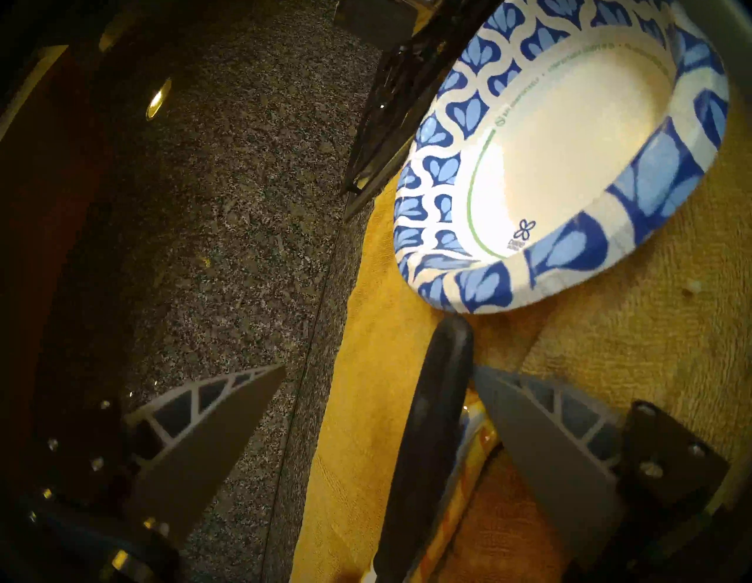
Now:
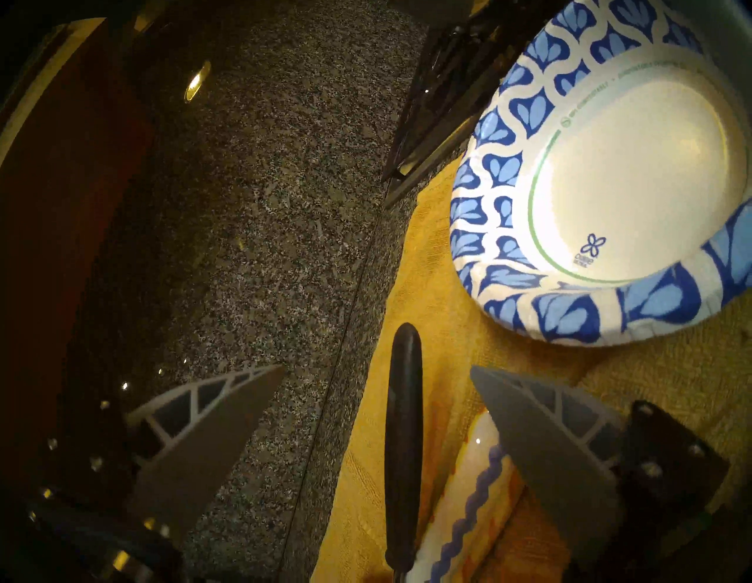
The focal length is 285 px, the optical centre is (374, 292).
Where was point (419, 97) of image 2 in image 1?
[374, 112]
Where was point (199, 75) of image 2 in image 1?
[159, 94]
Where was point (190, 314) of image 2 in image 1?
[152, 334]
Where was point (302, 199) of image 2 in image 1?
[261, 215]
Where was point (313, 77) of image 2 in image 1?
[271, 94]
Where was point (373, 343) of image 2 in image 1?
[334, 354]
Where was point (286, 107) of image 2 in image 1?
[244, 125]
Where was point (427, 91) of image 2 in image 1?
[382, 106]
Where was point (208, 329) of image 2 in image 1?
[171, 349]
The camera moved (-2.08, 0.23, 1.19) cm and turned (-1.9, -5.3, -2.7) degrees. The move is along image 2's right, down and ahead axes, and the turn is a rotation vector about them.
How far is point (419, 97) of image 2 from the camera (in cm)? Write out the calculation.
In image 1: (374, 112)
Lens distortion: too large to triangulate
Depth by eye ~ 46.0 cm
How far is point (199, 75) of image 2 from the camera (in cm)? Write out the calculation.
In image 1: (159, 94)
Lens distortion: too large to triangulate
Depth by eye ~ 48.1 cm
